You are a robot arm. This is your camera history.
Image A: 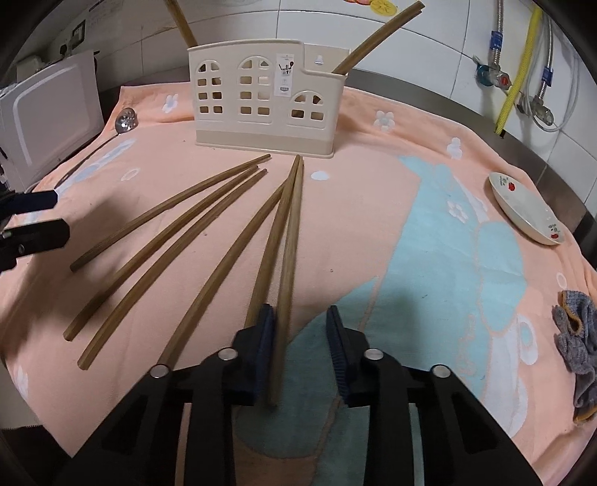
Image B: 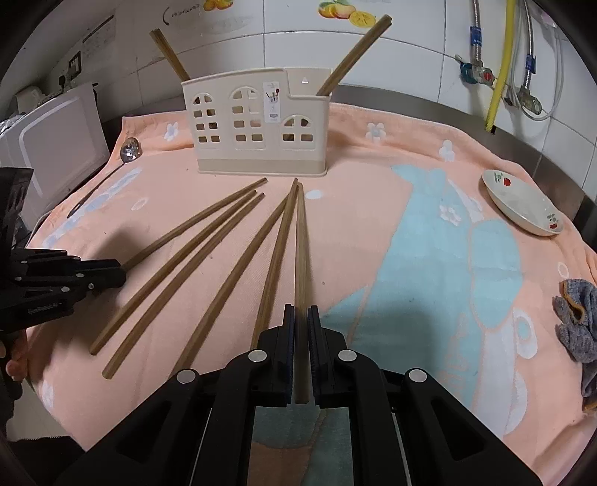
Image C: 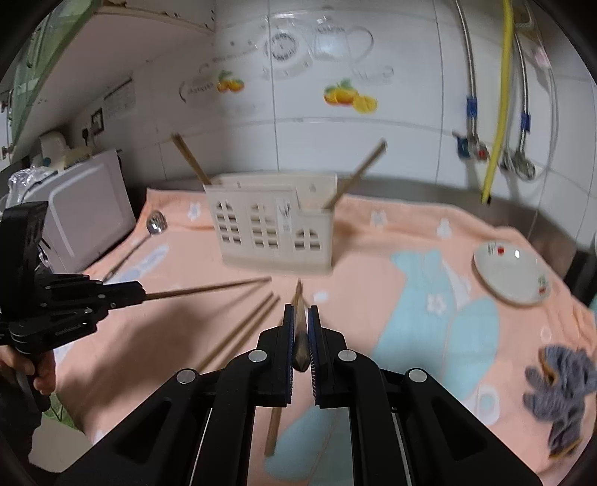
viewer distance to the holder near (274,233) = 32.5 cm
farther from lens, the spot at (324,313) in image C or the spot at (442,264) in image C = The spot at (442,264) in image C
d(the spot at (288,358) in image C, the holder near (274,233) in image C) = 25.7 cm
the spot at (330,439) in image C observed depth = 15.8 cm
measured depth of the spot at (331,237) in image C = 32.2 cm
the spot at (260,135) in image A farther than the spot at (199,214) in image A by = 7.0 cm
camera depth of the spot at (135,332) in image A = 10.7 cm
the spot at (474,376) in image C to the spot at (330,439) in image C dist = 17.7 cm
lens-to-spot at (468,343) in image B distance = 12.6 cm
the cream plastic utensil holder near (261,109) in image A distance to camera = 22.2 cm
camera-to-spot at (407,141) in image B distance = 34.4 cm
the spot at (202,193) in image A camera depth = 19.8 cm
